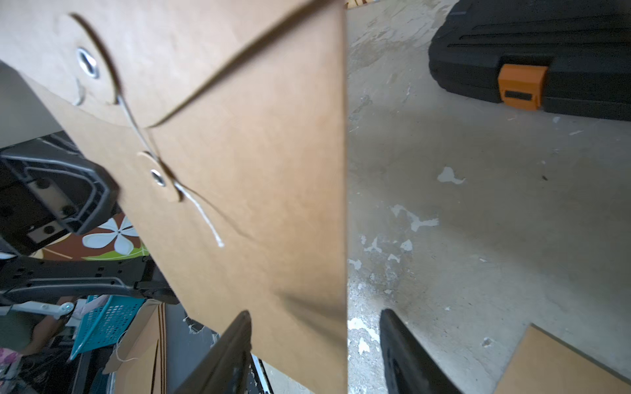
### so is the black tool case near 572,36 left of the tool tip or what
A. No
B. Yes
A. No

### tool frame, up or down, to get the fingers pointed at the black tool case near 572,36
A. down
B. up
B. up

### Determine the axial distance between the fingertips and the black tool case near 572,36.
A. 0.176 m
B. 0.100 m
A. 0.176 m

